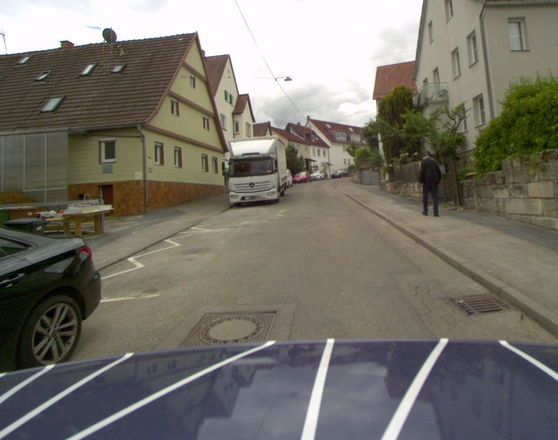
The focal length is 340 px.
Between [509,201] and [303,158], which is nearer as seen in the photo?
[509,201]

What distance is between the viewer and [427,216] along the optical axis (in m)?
8.43

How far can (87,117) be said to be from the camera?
17.7m

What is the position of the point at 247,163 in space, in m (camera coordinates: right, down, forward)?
(-1.48, -2.96, 17.69)

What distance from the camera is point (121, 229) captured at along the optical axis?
12585 mm

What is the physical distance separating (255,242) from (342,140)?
6208cm

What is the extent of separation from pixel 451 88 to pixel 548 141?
11.0m

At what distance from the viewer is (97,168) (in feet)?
55.8

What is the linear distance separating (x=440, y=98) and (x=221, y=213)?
12.2 m

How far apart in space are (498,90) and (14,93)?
25.0 metres

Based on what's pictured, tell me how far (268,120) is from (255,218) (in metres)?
34.6

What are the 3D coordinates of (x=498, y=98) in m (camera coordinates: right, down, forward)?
(8.44, -4.59, 11.20)

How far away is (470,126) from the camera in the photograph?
13.4 meters

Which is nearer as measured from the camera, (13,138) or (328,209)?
(328,209)

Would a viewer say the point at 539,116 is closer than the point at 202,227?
Yes

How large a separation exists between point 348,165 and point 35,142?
58.3 meters

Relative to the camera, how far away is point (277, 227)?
10443mm

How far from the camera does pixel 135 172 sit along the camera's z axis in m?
16.6

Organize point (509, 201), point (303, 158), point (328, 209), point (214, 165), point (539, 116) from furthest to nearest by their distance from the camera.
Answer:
point (303, 158) → point (214, 165) → point (328, 209) → point (509, 201) → point (539, 116)

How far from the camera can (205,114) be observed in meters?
22.5

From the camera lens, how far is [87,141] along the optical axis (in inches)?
673

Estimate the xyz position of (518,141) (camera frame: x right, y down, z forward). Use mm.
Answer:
(5056, -1595, 6219)

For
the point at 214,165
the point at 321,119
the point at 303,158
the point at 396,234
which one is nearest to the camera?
the point at 396,234
